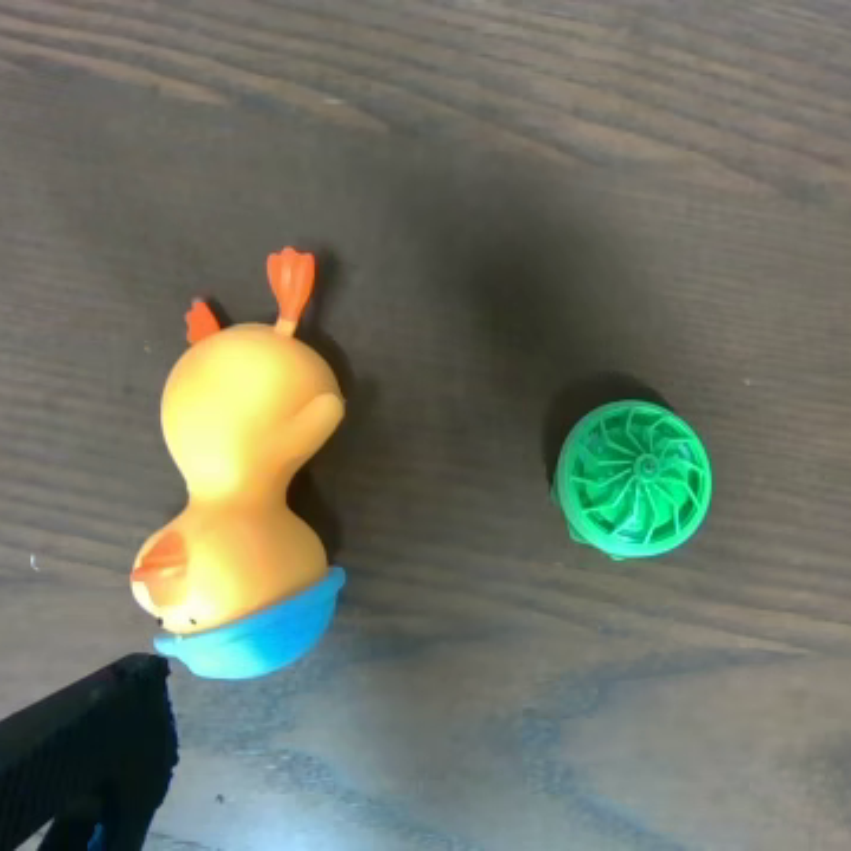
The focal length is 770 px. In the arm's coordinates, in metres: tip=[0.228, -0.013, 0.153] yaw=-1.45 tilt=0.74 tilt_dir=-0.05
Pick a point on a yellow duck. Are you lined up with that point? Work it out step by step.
Yellow duck: pixel (235, 582)
Going straight down, the gripper lands at: (445, 663)
Gap right in the image ≈ -0.059 m
Gap up in the image ≈ 0.021 m
Image right, in the arm's axes = (cos(yaw), sin(yaw)) = (cos(-1.45), sin(-1.45)) = (0.121, -0.993)
Image up, in the arm's axes = (-sin(yaw), cos(yaw)) = (0.993, 0.121)
Move = gap right * image right + gap up * image up = -0.059 * (0.121, -0.993) + 0.021 * (0.993, 0.121) = (0.014, 0.061) m
New position = tip + move = (0.228, -0.013) + (0.014, 0.061) = (0.242, 0.048) m
Length of the move = sqrt(0.014^2 + 0.061^2) = 0.063 m
Lined up (within 0.02 m)? 0.063 >= 0.02, so no
